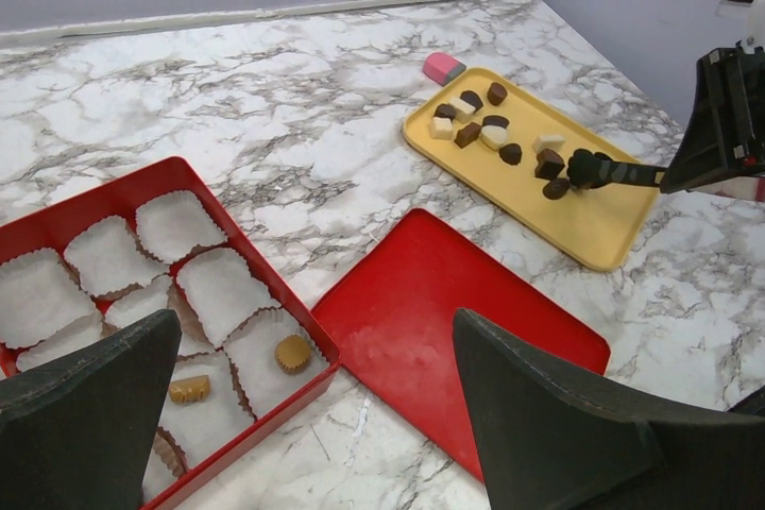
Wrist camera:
Input: If the red lid seen at (x=424, y=275) slid straight away from the gripper, which way would it move across this image, left or right? Format: JSON
Output: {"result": "right"}
Input: Dragging the red box seen at (x=46, y=228) to the right in the image: away from the centre or toward the centre? Format: JSON
Output: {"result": "toward the centre"}
Input: After mirroring the image top-to-bottom, on which side of the gripper, right or left, would the red lid seen at (x=424, y=275) sit? Format: JSON
Output: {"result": "right"}
